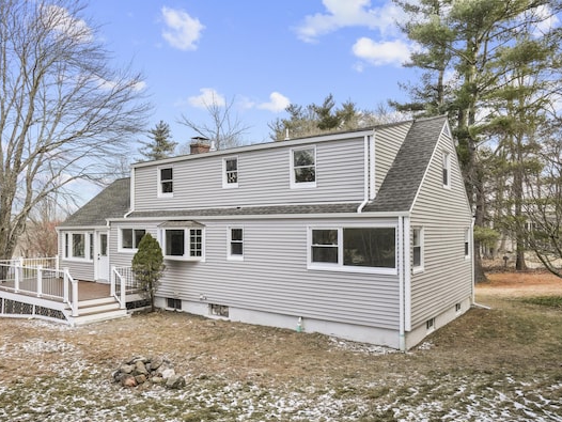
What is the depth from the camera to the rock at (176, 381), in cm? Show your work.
Edge pixels: (165, 382), (186, 382)
Physical size parallel to the image plane: about 36.5 cm
Size in the image = 186 - 165 = 21 px
Focal length: about 370 px
Distance = focal length * physical size / size in the image = 370 * 36.5 / 21 = 643.1 cm
